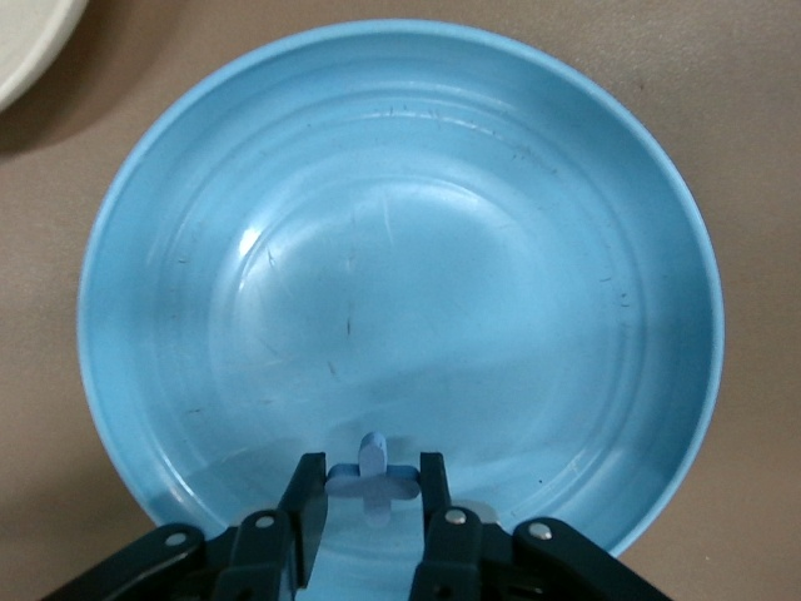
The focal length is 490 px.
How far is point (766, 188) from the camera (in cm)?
15.8
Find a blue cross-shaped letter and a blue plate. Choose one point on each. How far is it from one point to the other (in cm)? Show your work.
Blue cross-shaped letter: pixel (372, 476), depth: about 14.9 cm
Blue plate: pixel (401, 188), depth: about 15.6 cm
Difference across the image: about 9.1 cm
Depth difference = 15.6 - 14.9 = 0.7 cm
Distance = sqrt(difference across the image^2 + depth difference^2) = sqrt(9.1^2 + 0.7^2) = 9.1 cm
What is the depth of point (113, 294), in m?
0.15
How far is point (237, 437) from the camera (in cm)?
17.7
